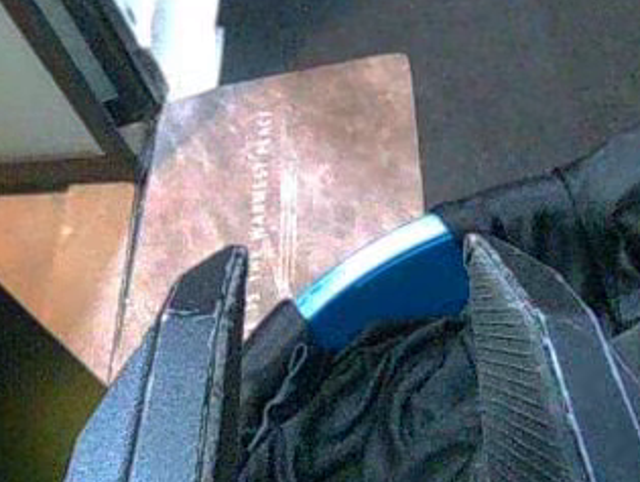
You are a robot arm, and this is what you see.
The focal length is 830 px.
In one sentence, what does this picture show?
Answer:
A gripper's view of black material with a glossy blue curved piece, in front of a flat brown item with pale lettering on it.
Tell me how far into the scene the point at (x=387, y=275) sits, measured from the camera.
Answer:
35.7 centimetres
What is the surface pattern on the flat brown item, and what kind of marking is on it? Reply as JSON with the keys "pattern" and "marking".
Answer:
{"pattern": "mottled, blotchy brown", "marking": "pale lettering and thin lines"}
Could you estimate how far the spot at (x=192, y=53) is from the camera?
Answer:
120.2 centimetres
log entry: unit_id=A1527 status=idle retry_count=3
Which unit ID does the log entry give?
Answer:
Unit ID A1527
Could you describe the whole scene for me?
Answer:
Two dark gripper fingers reach in from the bottom of the view, with crumpled black material and a shiny blue curved piece between them. Behind them is a flat, mottled brown item with pale lettering, next to a framed edge on the left. The background at the upper right is a plain dark grey surface.
